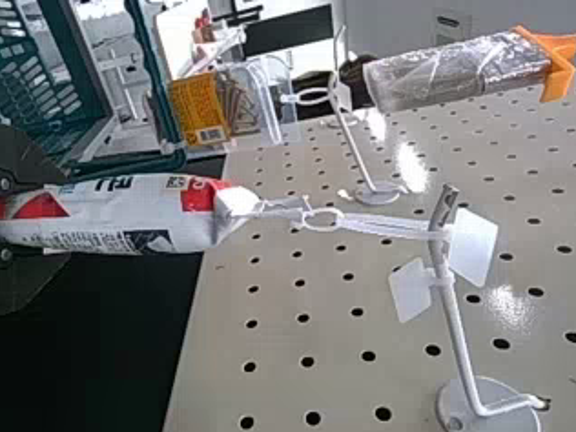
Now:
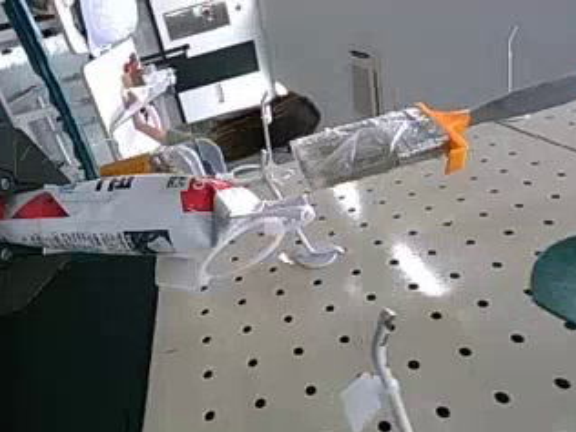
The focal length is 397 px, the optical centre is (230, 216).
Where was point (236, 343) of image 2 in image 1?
[284, 265]
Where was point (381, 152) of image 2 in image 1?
[466, 74]
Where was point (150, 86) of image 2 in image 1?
[219, 43]
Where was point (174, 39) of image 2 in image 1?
[247, 1]
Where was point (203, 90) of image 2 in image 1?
[273, 53]
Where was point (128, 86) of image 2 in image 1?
[198, 42]
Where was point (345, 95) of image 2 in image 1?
hidden
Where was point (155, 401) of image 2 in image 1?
[200, 307]
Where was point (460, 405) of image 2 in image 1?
[522, 340]
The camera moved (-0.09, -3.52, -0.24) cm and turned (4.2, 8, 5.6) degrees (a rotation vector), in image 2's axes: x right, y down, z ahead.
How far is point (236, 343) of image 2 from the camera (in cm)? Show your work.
Same point in image 1: (284, 265)
Lens distortion: small
Corrected for the turn = (284, 265) rotated by (-4.2, -8, -5.6) degrees = (235, 291)
Disparity in y = 291 − 343 = -52 px
Pixels from centre = 291 − 216 = 75 px
Depth = (focal length × move down − pixels from centre × move ahead) / disparity = (397 × (-3.52) − 75 × (-0.24)) / (-52) = (-1397.44 − (-18)) / (-52) = -1379.44 / (-52) = 26.5 cm
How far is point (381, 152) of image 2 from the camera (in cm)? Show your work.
Same point in image 1: (466, 74)
Lens distortion: small
Corrected for the turn = (466, 74) rotated by (-4.2, -8, -5.6) degrees = (380, 96)
Disparity in y = 96 − 152 = -56 px
Pixels from centre = 96 − 216 = -120 px
Depth = (focal length × move down − pixels from centre × move ahead) / disparity = (397 × (-3.52) − (-120) × (-0.24)) / (-56) = (-1397.44 − 28.8) / (-56) = -1426.24 / (-56) = 25.5 cm
